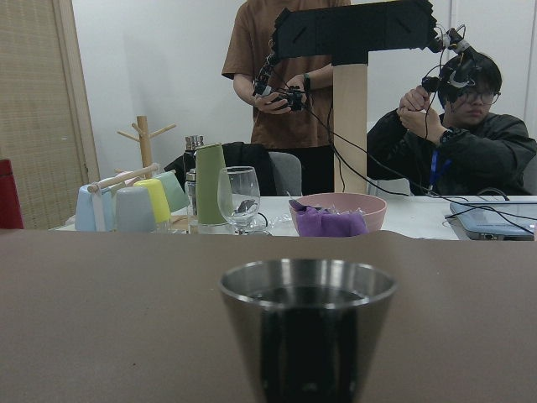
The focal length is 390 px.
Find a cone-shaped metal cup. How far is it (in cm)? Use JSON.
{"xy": [306, 316], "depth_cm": 19.2}
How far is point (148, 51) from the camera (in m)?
2.51
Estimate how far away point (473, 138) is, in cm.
118.2
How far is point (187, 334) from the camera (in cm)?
35.6
